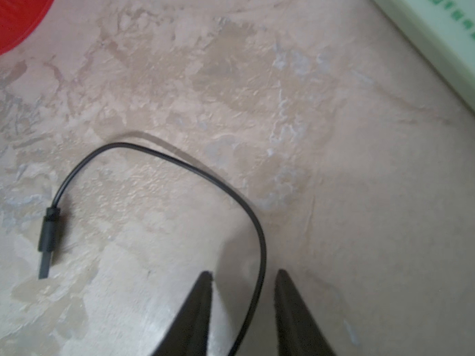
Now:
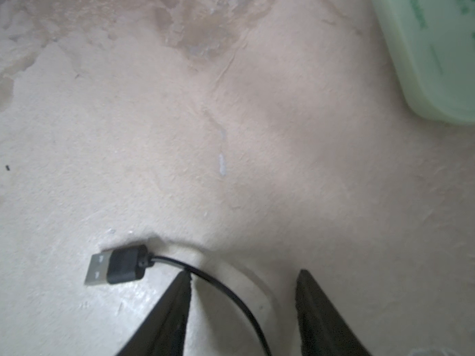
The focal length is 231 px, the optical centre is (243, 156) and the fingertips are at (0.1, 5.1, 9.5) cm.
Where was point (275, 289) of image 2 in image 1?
out of view
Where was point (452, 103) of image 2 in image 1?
out of view
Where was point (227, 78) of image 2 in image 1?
[316, 225]
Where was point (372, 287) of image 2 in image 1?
out of view
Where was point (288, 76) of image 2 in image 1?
[386, 200]
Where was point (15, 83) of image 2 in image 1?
[86, 302]
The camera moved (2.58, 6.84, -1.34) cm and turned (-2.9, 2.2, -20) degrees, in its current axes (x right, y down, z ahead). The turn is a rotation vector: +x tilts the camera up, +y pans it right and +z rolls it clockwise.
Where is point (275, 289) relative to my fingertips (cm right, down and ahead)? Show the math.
In image 1: out of view, so can't triangulate
Depth ≈ 10.2 cm
Right of the camera ≈ 1.4 cm
Down from the camera ≈ 5.5 cm
From the fingertips = (right, down, depth) - fingertips = (1.4, 5.5, 10.2) - (0.1, 5.1, 9.5) = (1.3, 0.4, 0.7) cm
Between the fingers? yes
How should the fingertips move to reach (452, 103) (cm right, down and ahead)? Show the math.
In image 1: out of view, so can't triangulate
Depth ≈ 8.7 cm
Right of the camera = (x - centre x) × depth / focal length = (452 - 243) × 8.7 / 231 = 7.9 cm
Down from the camera = (y - centre y) × depth / focal length = (103 - 156) × 8.7 / 231 = -2.0 cm
From the fingertips = (right, down, depth) - fingertips = (7.9, -2.0, 8.7) - (0.1, 5.1, 9.5) = (7.8, -7.1, -0.8) cm
Between the fingers? no
